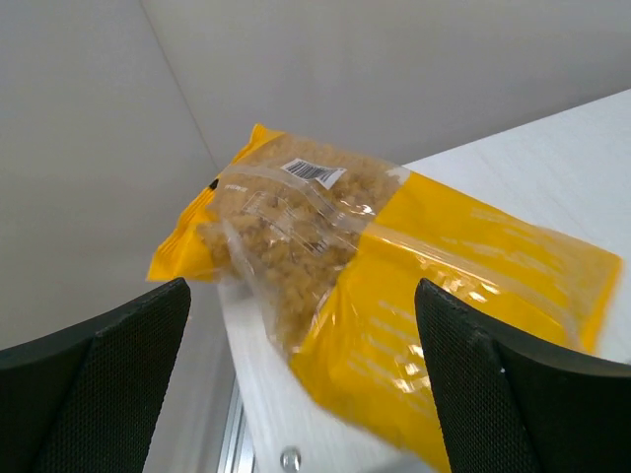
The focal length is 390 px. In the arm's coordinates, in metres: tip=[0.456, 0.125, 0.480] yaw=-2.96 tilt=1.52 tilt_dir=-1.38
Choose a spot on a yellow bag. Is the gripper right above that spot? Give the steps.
Yellow bag: pixel (394, 286)
Going straight down, the gripper lands at: (318, 351)
Gap right in the image ~ 0.043 m
Gap up in the image ~ 0.031 m
Image right, in the arm's axes = (cos(yaw), sin(yaw)) = (cos(-2.96), sin(-2.96)) = (-0.984, -0.181)
Image up, in the arm's axes = (-sin(yaw), cos(yaw)) = (0.181, -0.984)
Move = gap right * image right + gap up * image up = 0.043 * (-0.984, -0.181) + 0.031 * (0.181, -0.984) = (-0.037, -0.038) m
Goal = tip + move = (0.456, 0.125) + (-0.037, -0.038) = (0.419, 0.087) m
Length of the move = sqrt((-0.037)**2 + (-0.038)**2) = 0.053 m
Lined up (within 0.02 m)? 0.053 >= 0.02, so no
